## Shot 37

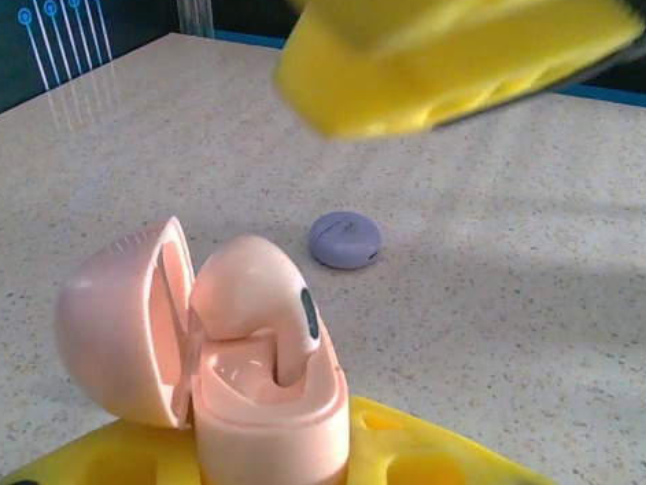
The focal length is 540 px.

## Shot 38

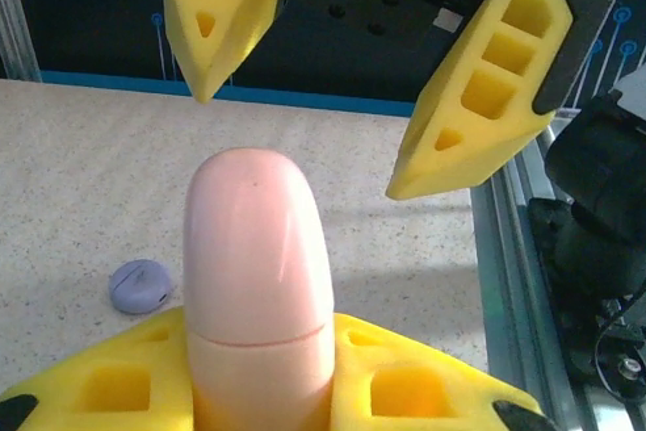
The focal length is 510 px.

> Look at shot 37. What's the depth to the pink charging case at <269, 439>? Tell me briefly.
5.9 cm, roughly.
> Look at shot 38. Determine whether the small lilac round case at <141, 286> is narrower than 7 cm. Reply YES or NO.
YES.
